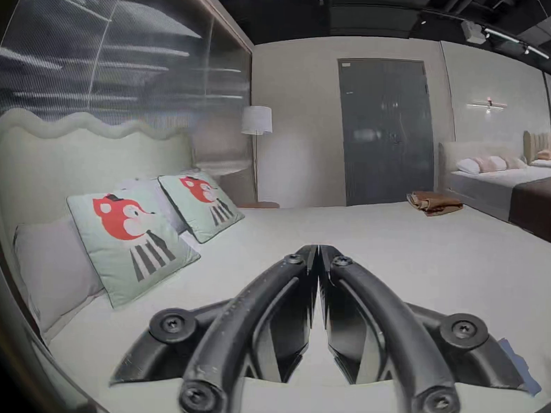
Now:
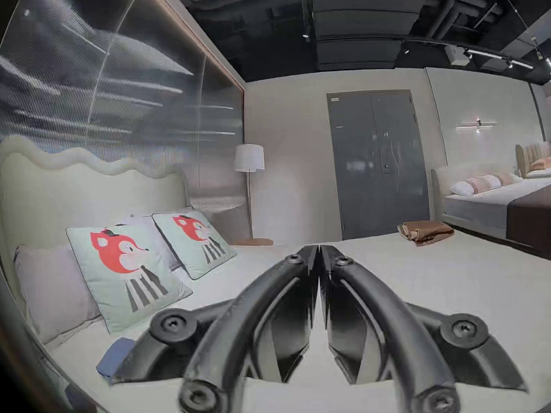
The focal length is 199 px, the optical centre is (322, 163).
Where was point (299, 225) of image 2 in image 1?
[304, 190]
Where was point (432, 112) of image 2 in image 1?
[444, 86]
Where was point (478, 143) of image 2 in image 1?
[487, 123]
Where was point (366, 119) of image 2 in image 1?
[377, 86]
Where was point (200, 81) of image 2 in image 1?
[207, 43]
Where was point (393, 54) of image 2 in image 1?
[409, 24]
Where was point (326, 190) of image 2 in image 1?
[333, 156]
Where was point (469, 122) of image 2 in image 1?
[480, 101]
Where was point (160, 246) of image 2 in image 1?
[166, 209]
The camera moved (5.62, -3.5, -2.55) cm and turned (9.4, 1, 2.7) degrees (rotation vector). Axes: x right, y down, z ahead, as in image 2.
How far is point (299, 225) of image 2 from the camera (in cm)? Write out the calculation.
Same point in image 1: (304, 190)
Lens distortion: small
With the camera's turn undone = (304, 190) rotated by (-9.4, -1, -2.7) degrees = (302, 225)
Shift in x = 302 - 299 = 3 px, too small to triangulate
Estimated depth ≈ 286.7 cm
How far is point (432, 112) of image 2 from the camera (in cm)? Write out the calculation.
Same point in image 1: (444, 86)
Lens distortion: too large to triangulate
Estimated depth ≈ 307.3 cm
